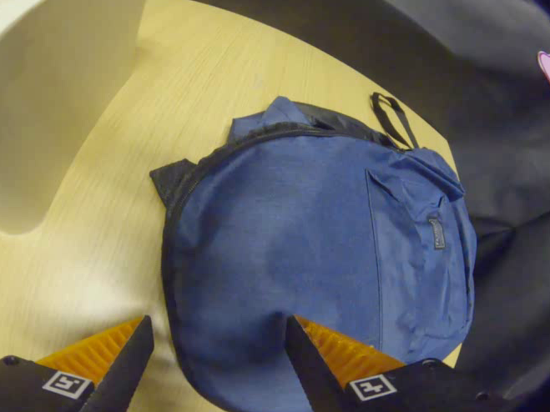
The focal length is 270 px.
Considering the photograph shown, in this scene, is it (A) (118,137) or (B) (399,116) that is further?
(B) (399,116)

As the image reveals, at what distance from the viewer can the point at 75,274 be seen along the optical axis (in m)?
0.159

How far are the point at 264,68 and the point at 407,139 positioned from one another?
0.294 m

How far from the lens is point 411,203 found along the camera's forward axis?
0.958ft

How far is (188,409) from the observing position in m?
0.155

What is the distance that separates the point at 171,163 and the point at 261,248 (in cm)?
11.6

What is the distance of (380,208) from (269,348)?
0.557 feet

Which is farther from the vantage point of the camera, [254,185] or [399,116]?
[399,116]

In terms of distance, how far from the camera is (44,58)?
0.080 m

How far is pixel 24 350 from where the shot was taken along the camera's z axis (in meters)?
0.111

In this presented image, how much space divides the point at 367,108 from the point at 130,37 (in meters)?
0.390

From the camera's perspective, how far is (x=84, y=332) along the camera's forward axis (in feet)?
0.475

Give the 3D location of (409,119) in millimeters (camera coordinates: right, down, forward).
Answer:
(298, -211, 518)

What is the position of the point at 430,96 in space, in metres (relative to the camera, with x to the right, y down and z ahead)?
(0.358, -0.275, 0.494)

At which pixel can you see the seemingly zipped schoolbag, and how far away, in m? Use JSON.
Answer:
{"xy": [314, 250], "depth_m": 0.206}

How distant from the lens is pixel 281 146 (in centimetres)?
23.0

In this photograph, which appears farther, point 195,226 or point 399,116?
point 399,116

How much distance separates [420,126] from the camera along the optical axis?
1.751 ft
